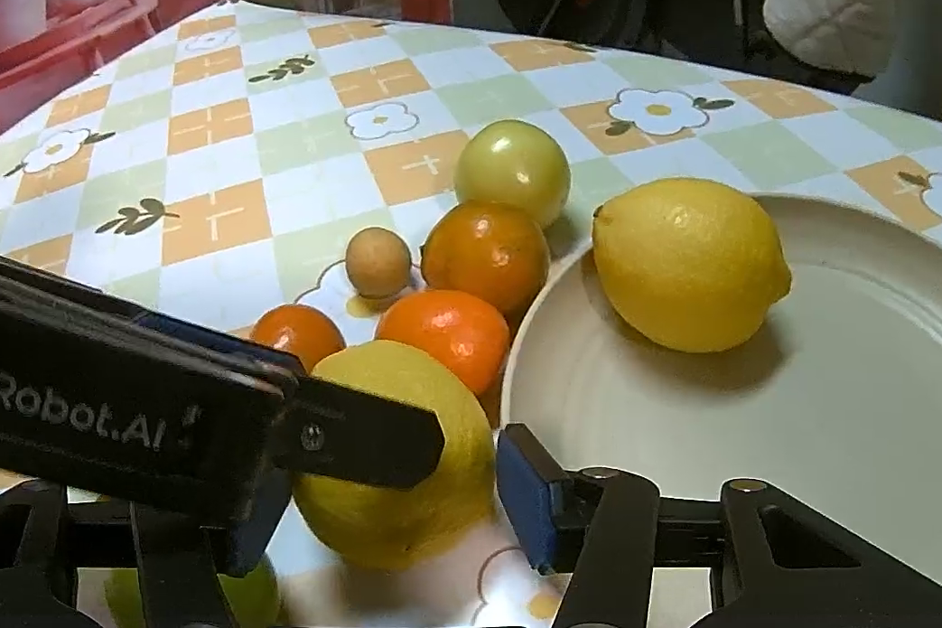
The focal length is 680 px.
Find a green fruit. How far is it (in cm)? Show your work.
Pixel: (516, 165)
Edge pixels: (462, 152), (569, 186)
Span in the image = sqrt((569 - 462)**2 + (186 - 152)**2) = 112 px
Physical span ~ 4.4 cm
Distance = focal length * physical span / span in the image = 680 * 4.4 / 112 = 26.7 cm
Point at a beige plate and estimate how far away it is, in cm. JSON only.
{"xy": [891, 394], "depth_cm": 17.8}
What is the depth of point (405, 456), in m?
0.133
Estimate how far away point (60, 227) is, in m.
0.343
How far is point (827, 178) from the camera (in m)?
0.277
